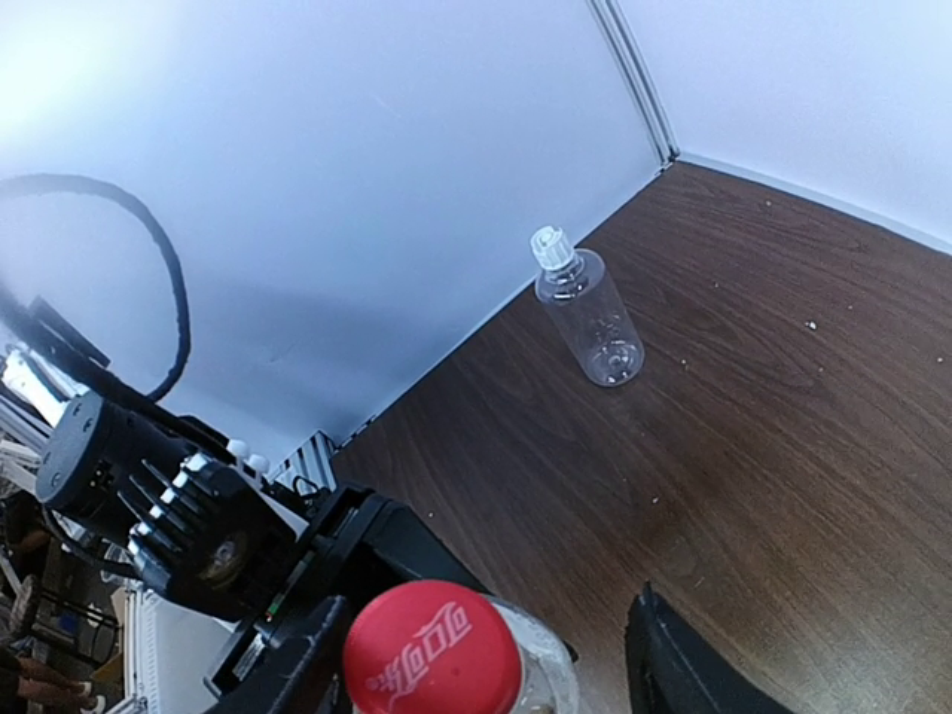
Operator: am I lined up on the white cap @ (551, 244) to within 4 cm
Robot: no
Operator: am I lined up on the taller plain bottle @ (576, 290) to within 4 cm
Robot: no
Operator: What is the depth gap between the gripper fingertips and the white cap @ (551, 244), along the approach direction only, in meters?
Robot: about 0.354 m
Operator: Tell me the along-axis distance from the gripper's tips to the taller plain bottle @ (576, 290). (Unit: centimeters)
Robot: about 35.8 cm
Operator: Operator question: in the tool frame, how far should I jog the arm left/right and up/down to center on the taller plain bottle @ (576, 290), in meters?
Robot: right: 0.078 m, then down: 0.036 m
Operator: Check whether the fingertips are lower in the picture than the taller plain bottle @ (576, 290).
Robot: yes
